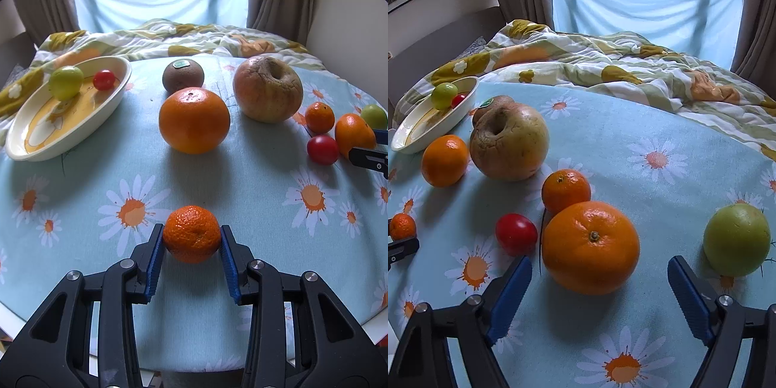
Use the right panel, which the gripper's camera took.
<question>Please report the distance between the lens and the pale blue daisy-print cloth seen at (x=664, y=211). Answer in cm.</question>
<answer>15.6 cm</answer>
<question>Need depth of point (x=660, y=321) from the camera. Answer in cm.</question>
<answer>11.0 cm</answer>
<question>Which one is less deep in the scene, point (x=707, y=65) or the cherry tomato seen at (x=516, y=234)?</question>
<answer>the cherry tomato seen at (x=516, y=234)</answer>
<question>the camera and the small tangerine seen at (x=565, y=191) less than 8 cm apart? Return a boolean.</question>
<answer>false</answer>
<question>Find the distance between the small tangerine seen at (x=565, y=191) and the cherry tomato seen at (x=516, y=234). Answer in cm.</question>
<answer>4.5 cm</answer>
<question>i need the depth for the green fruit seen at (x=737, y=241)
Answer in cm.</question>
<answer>9.7 cm</answer>
